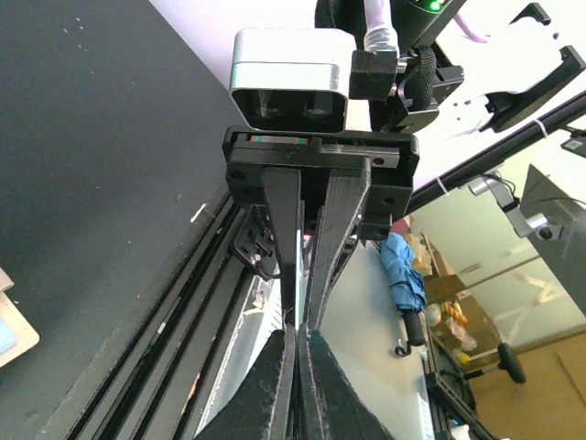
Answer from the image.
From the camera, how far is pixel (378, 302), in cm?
72.6cm, roughly.
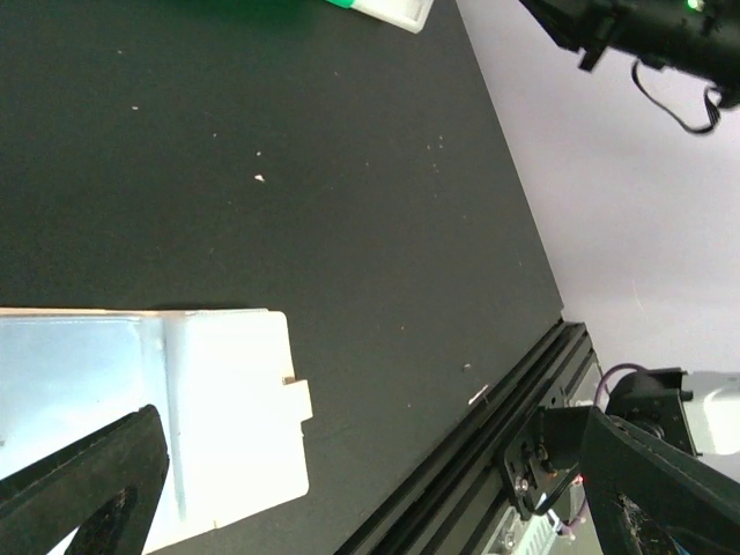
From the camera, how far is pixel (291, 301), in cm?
28.6cm, roughly.
